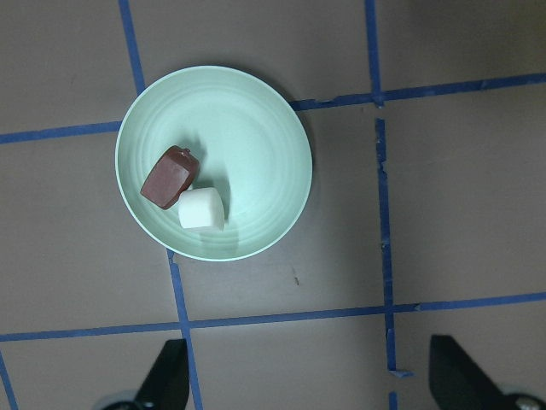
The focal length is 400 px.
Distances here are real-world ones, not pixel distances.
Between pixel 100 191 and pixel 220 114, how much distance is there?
160 millimetres

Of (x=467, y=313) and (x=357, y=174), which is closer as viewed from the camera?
(x=357, y=174)

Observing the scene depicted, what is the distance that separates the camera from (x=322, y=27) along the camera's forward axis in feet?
1.281

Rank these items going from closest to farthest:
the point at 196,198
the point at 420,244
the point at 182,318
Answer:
the point at 196,198 → the point at 420,244 → the point at 182,318

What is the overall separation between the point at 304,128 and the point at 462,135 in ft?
0.540

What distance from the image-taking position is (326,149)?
0.419 meters

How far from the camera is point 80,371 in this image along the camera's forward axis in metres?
0.495

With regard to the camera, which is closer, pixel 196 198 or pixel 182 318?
pixel 196 198

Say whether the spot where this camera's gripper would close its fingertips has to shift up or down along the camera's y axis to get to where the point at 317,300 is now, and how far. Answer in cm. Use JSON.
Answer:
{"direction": "down", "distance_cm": 5.1}

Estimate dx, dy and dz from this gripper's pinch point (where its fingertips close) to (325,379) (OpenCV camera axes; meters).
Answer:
(0.049, 0.155, 0.325)

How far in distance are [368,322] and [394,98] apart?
254mm

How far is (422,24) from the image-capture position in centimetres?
38.7

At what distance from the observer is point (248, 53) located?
0.399 m

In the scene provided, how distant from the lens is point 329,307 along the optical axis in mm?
462

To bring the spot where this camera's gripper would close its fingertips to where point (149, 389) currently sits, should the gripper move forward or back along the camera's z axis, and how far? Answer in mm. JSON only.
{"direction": "back", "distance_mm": 47}

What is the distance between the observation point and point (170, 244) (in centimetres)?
42.1

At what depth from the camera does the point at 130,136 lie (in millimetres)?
401

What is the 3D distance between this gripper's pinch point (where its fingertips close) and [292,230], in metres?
0.283

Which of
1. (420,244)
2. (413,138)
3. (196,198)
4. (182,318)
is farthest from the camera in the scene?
(182,318)

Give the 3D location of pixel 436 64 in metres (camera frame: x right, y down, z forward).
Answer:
(0.161, -0.142, 0.395)

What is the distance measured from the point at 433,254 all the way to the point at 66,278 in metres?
0.424

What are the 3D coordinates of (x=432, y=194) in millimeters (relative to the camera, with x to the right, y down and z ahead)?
(170, -13, 426)

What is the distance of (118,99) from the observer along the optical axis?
414mm

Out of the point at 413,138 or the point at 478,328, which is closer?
the point at 413,138

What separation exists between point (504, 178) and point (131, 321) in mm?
452

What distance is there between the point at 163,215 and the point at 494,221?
36.0cm

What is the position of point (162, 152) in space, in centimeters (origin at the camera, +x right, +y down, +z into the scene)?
(-12.0, -5.7, 42.0)
